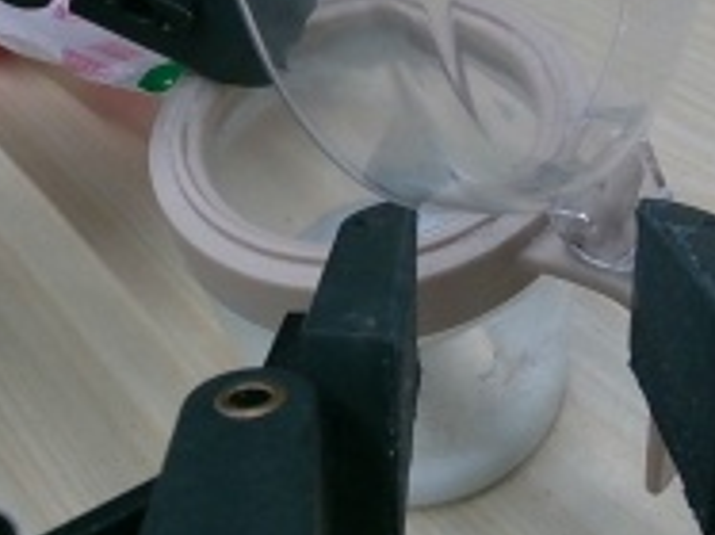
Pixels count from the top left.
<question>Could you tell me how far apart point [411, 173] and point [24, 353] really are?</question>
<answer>16cm</answer>
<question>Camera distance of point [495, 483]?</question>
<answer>20cm</answer>
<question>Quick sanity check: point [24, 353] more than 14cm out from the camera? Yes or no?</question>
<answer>Yes</answer>
